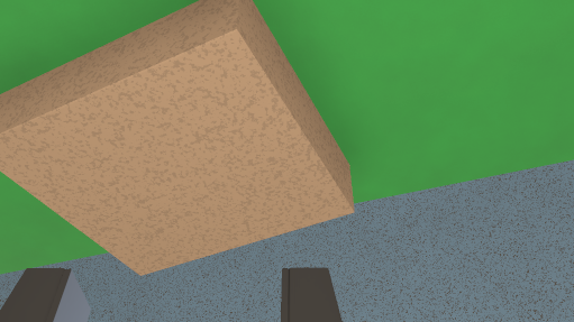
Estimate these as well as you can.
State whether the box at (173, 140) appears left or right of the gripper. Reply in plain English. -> For the box, it's left.
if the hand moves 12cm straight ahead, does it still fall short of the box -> yes
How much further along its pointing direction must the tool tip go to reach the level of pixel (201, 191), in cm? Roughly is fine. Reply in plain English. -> Pixel (201, 191): 20cm.
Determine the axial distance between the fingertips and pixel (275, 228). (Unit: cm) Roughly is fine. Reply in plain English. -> 21cm along the approach axis.
